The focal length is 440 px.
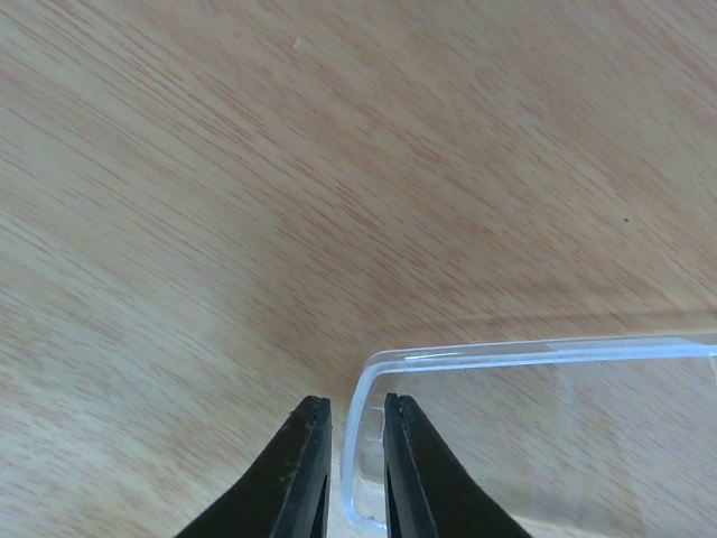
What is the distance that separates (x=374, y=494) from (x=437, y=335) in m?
0.043

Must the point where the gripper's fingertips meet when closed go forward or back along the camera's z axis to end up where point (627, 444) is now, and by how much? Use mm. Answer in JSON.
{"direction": "forward", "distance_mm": 18}

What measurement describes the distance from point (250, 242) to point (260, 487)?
0.053 metres

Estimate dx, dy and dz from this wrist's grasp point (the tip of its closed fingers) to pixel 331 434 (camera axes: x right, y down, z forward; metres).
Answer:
(-0.006, 0.005, 0.006)

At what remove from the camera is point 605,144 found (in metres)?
0.102

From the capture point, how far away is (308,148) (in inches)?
3.83

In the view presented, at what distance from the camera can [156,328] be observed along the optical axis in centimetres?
10.0

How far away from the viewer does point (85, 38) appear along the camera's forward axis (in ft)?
0.298

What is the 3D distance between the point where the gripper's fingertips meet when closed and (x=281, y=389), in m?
0.021

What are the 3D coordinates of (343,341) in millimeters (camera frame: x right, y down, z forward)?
(-3, 18, 104)

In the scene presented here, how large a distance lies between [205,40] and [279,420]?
0.286 ft

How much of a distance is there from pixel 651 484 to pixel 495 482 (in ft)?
0.140

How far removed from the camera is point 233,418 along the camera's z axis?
0.342 feet

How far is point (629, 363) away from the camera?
0.360ft

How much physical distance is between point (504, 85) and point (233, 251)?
72 millimetres

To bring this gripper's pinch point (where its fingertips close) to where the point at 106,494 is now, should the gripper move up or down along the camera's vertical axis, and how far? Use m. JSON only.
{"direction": "down", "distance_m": 0.021}

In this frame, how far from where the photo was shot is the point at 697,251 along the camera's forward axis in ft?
0.352

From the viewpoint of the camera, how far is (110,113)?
0.306ft

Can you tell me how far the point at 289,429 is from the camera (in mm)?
77

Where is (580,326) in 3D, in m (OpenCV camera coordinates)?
(0.056, 0.015, 0.108)

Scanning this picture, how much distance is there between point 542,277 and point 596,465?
0.053 m

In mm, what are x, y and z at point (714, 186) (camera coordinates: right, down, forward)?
(87, -19, 105)
